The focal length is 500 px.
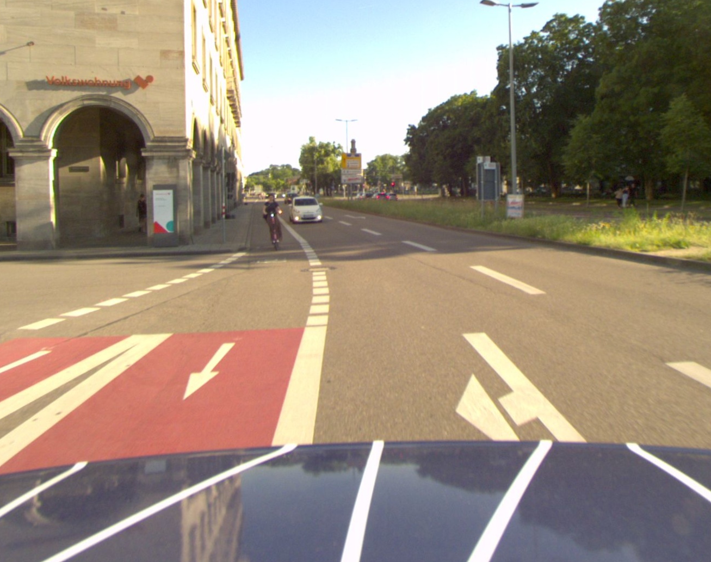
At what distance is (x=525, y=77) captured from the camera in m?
46.1

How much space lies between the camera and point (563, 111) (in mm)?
47818

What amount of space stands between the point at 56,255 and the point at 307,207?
47.0 ft

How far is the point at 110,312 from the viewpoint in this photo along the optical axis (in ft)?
26.2

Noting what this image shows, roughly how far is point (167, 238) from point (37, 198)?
3.85 meters

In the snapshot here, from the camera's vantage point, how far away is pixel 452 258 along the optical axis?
1222cm

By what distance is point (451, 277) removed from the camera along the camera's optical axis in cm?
969

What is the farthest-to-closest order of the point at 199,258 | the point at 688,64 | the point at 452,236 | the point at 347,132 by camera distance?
the point at 347,132
the point at 688,64
the point at 452,236
the point at 199,258

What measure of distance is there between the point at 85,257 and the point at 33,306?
6497mm

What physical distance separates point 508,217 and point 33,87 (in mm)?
16201

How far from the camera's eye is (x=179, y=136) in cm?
1528

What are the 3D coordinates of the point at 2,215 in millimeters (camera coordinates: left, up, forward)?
(12384, 2405, 17969)

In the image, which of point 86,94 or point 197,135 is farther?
point 197,135

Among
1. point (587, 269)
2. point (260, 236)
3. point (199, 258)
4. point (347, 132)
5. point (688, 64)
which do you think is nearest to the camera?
point (587, 269)

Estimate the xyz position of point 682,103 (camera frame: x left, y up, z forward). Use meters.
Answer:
(-19.71, 10.56, 27.39)

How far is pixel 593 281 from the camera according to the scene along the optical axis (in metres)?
8.55

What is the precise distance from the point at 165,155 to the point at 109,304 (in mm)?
8177

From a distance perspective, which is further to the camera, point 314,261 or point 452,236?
point 452,236

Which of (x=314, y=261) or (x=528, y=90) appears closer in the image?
(x=314, y=261)

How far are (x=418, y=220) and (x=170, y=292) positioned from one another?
16431mm

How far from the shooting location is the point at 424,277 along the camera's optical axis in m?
9.86

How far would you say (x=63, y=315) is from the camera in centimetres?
781

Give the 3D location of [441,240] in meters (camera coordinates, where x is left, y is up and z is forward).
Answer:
(-2.95, 1.39, 16.53)
